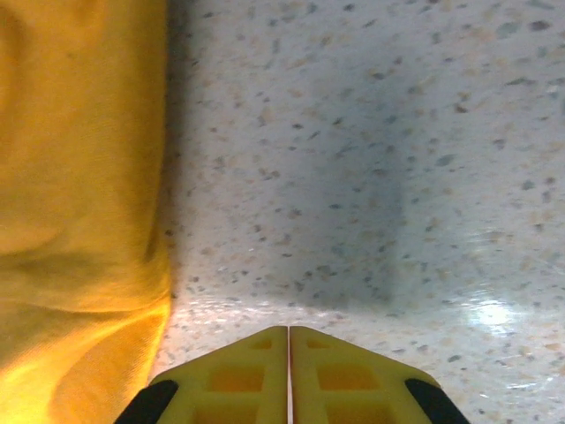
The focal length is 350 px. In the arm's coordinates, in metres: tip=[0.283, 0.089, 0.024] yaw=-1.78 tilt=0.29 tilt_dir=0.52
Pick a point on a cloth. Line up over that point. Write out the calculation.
Cloth: at (85, 265)
Going straight down, the gripper lands at: (298, 315)
Gap right in the picture: about -0.066 m
Gap up in the picture: about 0.016 m
Picture right, in the arm's axes = (cos(yaw), sin(yaw)) = (cos(-1.78), sin(-1.78)) = (-0.208, -0.978)
Picture up, in the arm's axes = (-sin(yaw), cos(yaw)) = (0.978, -0.208)
Move = gap right * picture right + gap up * picture up = -0.066 * (-0.208, -0.978) + 0.016 * (0.978, -0.208) = (0.029, 0.061) m
Target = tip + move = (0.283, 0.089) + (0.029, 0.061) = (0.312, 0.150) m
Distance to move = sqrt(0.029^2 + 0.061^2) = 0.068 m
Already lined up (within 0.02 m)? 0.068 >= 0.02, so no
